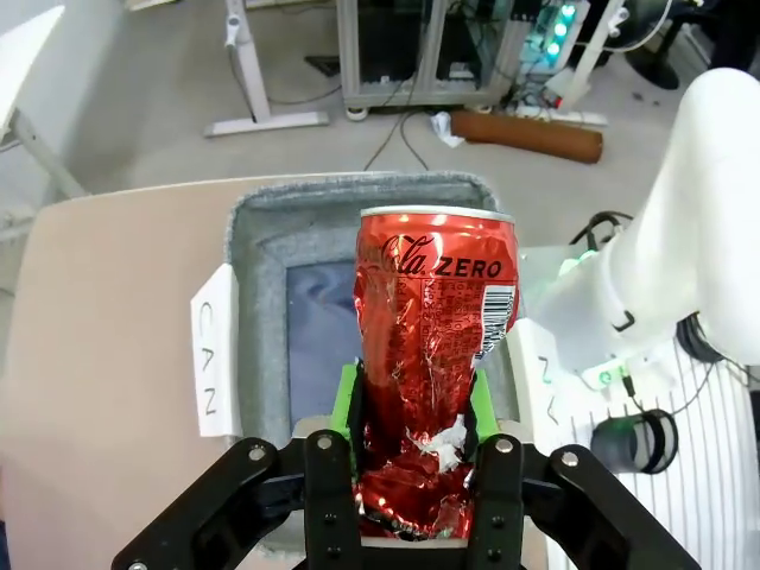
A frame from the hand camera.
Test: the red can seen at [436, 266] width greater than 0.93 inches? Return JSON.
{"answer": true}

Compute the depth of the red can seen at [436, 266] in camera coordinates. In inches, please. Return JSON.
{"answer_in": 4.5}

